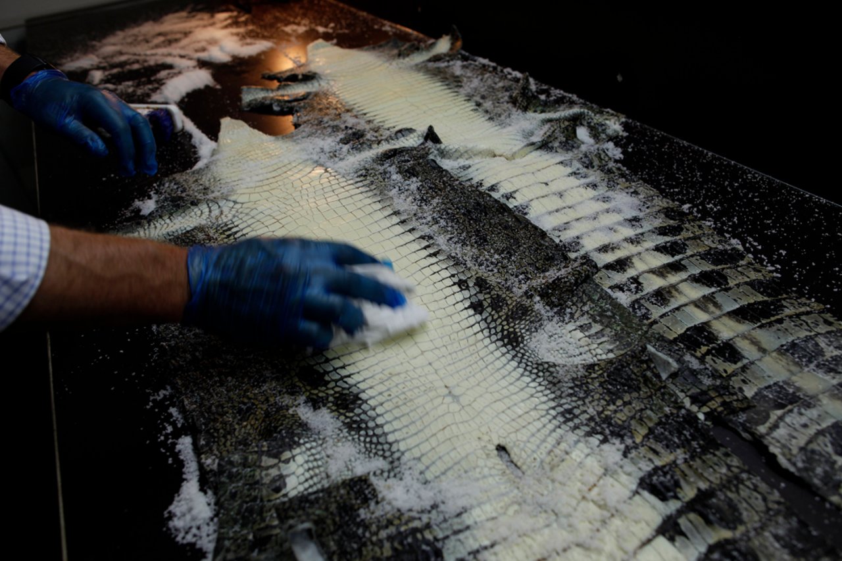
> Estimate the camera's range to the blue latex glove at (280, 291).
The depth is 47.7 centimeters.
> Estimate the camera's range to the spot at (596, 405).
The depth is 49.2 centimeters.
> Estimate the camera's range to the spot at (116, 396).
The depth is 52.8 centimeters.
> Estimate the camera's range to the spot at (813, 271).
The depth is 61.0 centimeters.
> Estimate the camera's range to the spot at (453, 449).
The depth is 47.1 centimeters.
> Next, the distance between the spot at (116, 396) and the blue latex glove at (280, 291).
Roughly 20.0 centimeters in a straight line.
